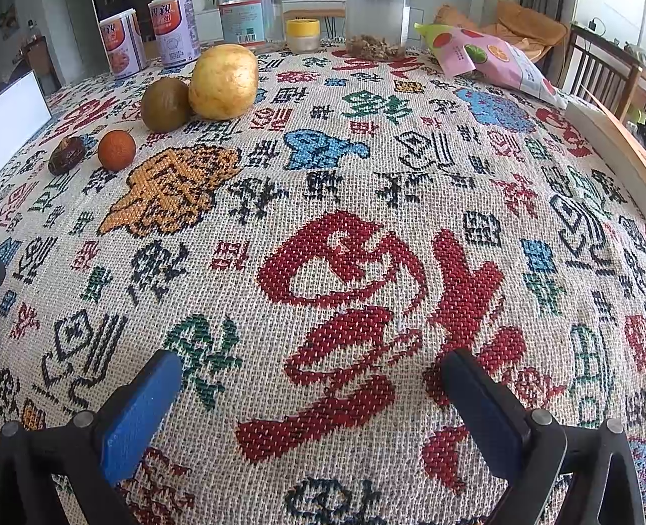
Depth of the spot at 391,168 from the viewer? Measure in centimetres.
18.2 centimetres.
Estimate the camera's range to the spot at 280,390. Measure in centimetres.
10.5 centimetres.
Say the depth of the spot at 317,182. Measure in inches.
6.4 inches.
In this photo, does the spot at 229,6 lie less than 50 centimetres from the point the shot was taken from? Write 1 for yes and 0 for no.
1
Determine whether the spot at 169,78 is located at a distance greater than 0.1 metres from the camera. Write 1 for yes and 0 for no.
1
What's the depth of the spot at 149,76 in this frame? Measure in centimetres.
33.7 centimetres.
